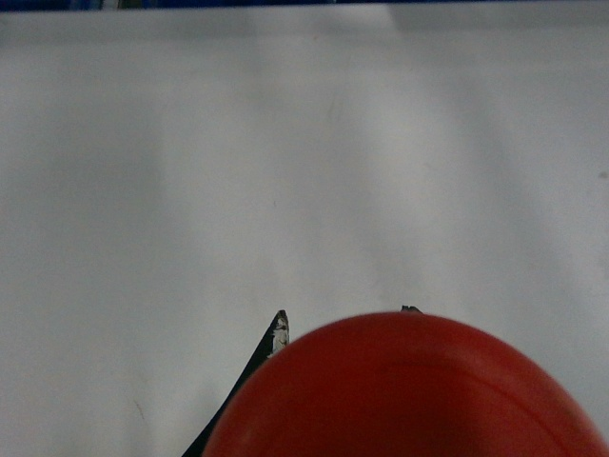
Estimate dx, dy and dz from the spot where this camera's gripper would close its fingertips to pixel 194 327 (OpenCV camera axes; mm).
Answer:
(-62, 18, 74)

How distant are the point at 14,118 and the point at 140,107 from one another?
0.066 metres

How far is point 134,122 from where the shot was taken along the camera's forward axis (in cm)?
21.9

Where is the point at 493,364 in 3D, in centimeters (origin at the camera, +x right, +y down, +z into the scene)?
(3.0, 2.1, 6.3)

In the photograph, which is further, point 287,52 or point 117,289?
point 287,52

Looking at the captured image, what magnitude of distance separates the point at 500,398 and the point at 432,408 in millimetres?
14

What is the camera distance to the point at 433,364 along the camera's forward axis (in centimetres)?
7.9

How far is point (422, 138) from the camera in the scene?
0.784ft

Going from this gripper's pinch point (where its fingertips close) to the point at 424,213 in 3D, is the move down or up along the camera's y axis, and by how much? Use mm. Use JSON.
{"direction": "up", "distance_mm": 35}

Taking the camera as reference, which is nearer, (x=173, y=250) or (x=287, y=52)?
(x=173, y=250)

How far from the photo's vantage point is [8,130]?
0.681 ft

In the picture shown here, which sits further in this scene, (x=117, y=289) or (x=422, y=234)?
(x=422, y=234)

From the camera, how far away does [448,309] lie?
19.1cm

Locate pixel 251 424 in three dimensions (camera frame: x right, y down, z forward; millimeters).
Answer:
(-10, 31, 63)

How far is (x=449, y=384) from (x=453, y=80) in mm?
247

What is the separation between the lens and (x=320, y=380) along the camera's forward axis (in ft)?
0.204

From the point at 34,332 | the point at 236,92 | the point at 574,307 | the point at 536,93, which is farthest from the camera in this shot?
the point at 536,93

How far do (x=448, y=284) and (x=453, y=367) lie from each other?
0.418 feet

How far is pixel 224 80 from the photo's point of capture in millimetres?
240

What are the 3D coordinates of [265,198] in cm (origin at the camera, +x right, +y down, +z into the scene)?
(-2.6, -2.1, 20.7)

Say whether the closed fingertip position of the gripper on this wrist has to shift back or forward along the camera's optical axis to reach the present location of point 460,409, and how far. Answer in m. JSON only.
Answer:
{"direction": "back", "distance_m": 0.032}

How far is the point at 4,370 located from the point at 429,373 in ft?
0.567

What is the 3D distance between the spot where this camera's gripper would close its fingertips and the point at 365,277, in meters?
0.095

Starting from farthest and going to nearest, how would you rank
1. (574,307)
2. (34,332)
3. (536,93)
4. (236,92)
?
(536,93)
(236,92)
(574,307)
(34,332)

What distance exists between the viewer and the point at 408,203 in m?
0.216

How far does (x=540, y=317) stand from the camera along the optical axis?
0.642 ft

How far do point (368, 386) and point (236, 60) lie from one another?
0.240 metres
